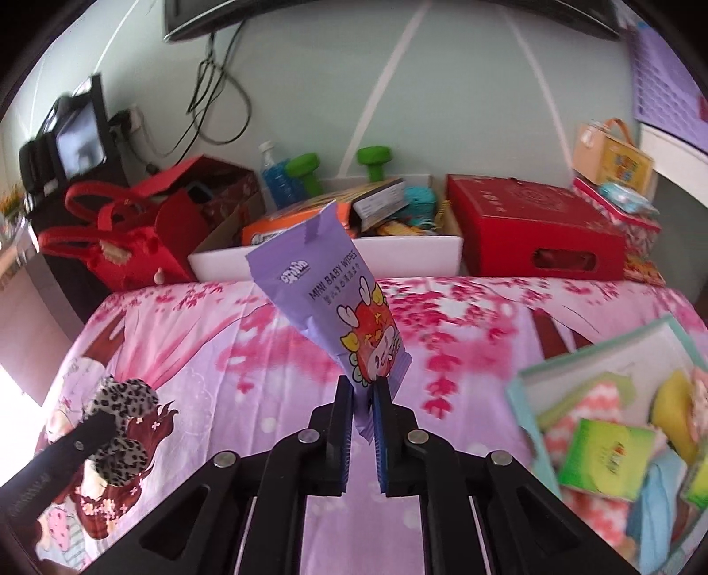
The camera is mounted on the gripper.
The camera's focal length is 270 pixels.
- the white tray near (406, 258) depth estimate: 13.1 inches.
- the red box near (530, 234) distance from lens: 13.3 inches.
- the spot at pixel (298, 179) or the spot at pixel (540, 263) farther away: The spot at pixel (298, 179).
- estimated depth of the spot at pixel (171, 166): 21.1 inches.
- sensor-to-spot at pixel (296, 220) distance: 14.2 inches.
